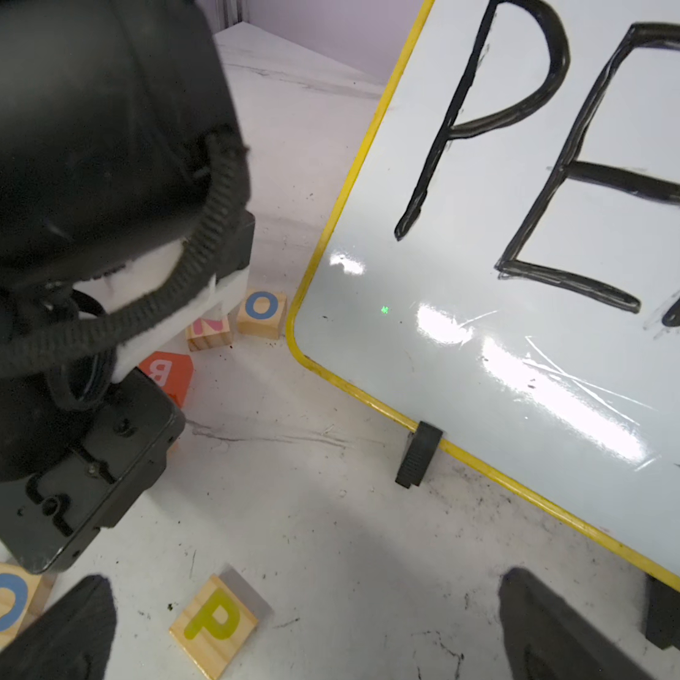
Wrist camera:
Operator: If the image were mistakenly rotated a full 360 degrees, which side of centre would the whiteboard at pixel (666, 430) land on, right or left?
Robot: right
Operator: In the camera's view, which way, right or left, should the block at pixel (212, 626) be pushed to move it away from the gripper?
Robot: left
